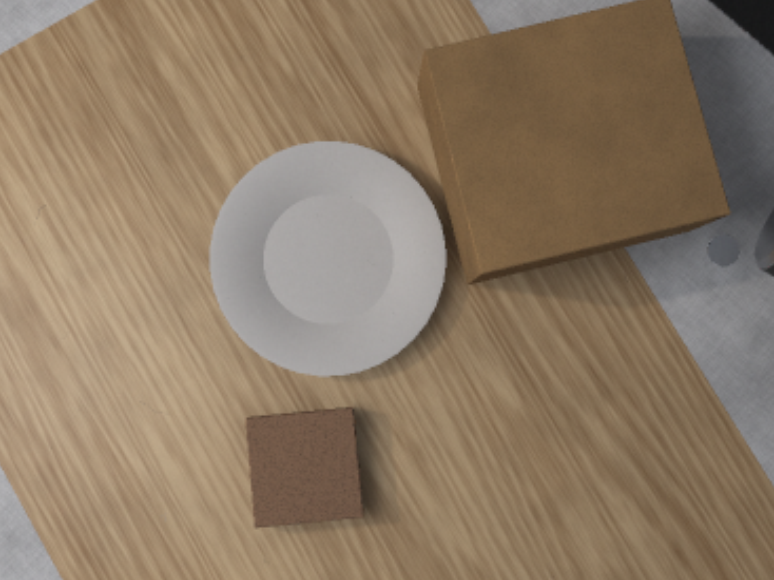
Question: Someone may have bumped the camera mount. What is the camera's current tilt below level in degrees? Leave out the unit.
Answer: 86

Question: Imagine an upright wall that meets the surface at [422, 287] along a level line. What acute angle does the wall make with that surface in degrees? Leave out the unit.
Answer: 75

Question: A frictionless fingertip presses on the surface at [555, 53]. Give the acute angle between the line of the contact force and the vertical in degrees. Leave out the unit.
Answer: 0

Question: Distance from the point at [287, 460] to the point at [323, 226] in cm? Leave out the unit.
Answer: 15.0

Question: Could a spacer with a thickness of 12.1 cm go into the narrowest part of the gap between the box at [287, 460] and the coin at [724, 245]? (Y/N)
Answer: Y

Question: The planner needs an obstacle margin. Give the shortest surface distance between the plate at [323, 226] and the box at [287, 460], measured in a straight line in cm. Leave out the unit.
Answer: 2.0

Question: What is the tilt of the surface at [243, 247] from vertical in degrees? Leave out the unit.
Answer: 70

